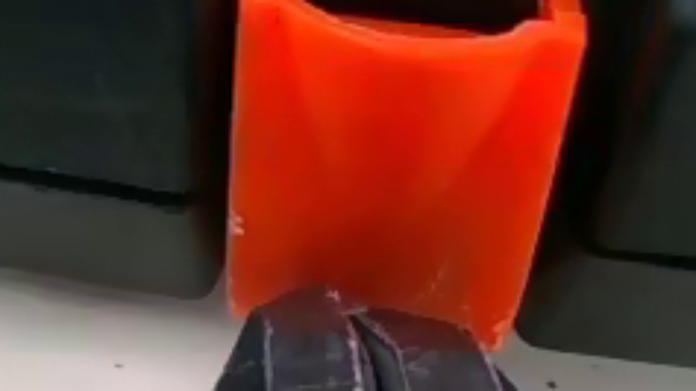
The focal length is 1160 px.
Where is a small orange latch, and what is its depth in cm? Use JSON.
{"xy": [392, 142], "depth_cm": 9.1}
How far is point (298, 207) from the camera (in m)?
0.098
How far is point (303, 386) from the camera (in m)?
0.078
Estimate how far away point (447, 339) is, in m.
0.089
